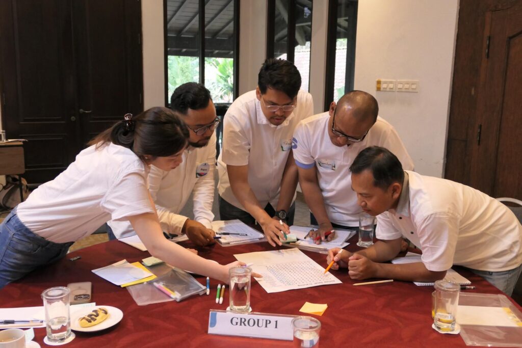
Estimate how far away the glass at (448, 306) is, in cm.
155.4
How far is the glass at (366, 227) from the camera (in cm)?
233.5
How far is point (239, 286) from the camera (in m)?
1.61
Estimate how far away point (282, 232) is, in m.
2.29
